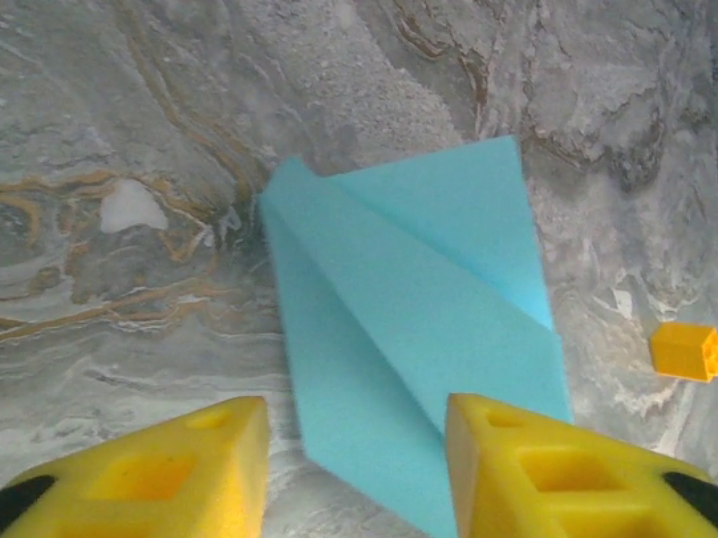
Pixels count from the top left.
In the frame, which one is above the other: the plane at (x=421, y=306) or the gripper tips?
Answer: the plane at (x=421, y=306)
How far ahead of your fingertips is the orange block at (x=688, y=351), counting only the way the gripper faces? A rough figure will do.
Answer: approximately 25 centimeters
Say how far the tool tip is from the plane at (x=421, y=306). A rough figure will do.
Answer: approximately 8 centimeters
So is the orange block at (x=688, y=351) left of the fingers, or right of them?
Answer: right
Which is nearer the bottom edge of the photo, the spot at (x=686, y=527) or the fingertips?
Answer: the spot at (x=686, y=527)
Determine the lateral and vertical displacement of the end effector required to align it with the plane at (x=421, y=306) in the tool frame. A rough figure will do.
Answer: right: 2 centimeters / down: 3 centimeters
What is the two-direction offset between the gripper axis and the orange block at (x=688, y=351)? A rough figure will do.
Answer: right: 26 centimeters / down: 19 centimeters
